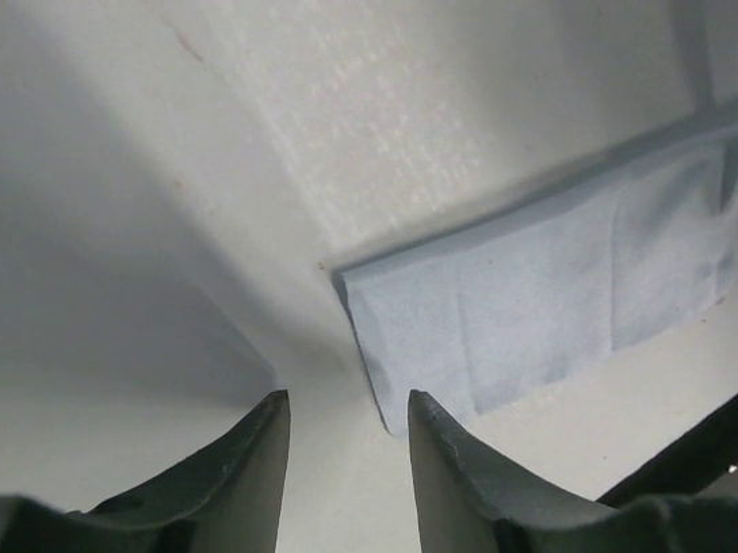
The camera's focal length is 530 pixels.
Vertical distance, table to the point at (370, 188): 0.0 cm.
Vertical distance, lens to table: 12.9 cm.
